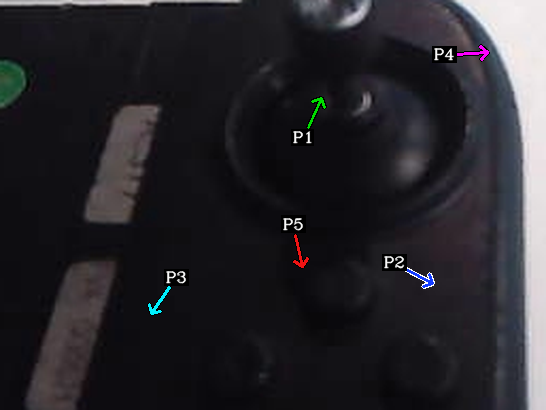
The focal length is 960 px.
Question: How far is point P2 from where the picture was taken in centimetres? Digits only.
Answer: 9.8

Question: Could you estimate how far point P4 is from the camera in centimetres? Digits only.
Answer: 12.0

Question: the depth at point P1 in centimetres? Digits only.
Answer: 11.0

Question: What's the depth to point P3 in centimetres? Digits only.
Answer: 10.5

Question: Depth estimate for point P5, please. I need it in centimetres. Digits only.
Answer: 10.2

